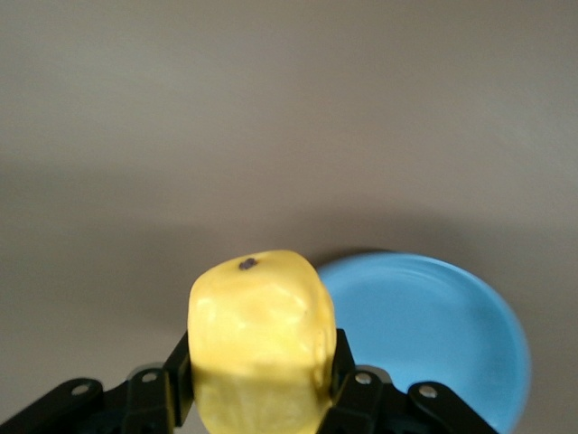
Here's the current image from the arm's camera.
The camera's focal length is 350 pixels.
Query: Tell me how far into the scene the point at (311, 122) sits, measured from the camera.
a: 0.082 metres
b: 0.245 metres
c: 0.142 metres
Result: b
Query: the depth at the point at (143, 326)?
a: 0.532 metres
b: 0.274 metres
c: 1.032 metres
Result: b
Query: what depth is the point at (51, 273) at
a: 0.268 metres
b: 0.123 metres
Result: a
Query: Pick the farther one: the point at (1, 157) or the point at (179, 391).
a: the point at (179, 391)
b: the point at (1, 157)
Result: b
Query: Let me know the depth of the point at (551, 23).
a: 2.441 metres
b: 0.230 metres
c: 0.506 metres
d: 1.111 metres
Result: b
Query: Now find how far the point at (1, 157) is from the point at (143, 326).
a: 0.325 metres
b: 0.162 metres
c: 0.081 metres
d: 0.651 metres
Result: b
